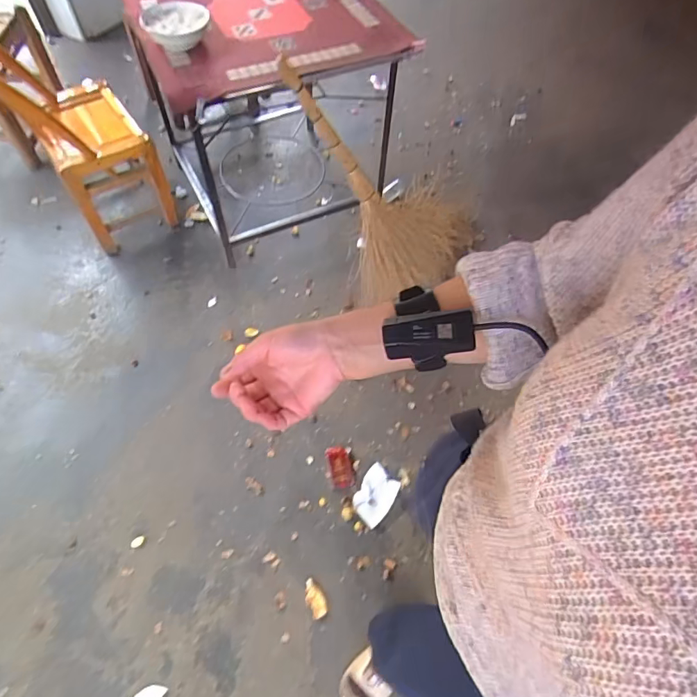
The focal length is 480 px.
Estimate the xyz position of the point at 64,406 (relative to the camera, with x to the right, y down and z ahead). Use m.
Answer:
(-0.861, 0.176, 1.450)

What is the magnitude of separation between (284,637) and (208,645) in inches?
6.88

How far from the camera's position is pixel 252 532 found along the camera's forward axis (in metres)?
1.226

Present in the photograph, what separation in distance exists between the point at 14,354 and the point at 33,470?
40.6 centimetres

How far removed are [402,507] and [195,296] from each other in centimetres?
95.6

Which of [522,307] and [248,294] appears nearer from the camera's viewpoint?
[522,307]

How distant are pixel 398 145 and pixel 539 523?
1.998 m

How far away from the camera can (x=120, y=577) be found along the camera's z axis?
45.74 inches

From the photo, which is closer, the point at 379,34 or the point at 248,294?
the point at 379,34

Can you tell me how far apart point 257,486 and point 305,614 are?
0.331m

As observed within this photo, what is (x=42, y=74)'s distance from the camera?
2.134 m

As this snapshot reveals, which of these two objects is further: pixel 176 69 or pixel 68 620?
pixel 176 69

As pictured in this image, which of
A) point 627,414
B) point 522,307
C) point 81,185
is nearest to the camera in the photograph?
point 627,414

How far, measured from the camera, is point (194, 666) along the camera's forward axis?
3.534 ft

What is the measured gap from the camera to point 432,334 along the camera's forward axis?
1.188ft

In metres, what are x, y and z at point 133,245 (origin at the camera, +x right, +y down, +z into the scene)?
(-0.802, -0.385, 1.786)

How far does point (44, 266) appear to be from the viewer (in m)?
1.684

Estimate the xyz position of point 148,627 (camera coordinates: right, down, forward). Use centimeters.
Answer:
(-46.3, 64.6, 110.9)

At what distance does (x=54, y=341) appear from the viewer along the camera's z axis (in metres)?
1.506

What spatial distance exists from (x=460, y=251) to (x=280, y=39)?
86.0cm

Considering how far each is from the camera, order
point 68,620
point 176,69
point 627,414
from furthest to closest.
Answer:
point 176,69
point 68,620
point 627,414

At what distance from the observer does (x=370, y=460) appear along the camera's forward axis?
1349mm

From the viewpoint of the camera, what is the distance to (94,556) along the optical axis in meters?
1.184
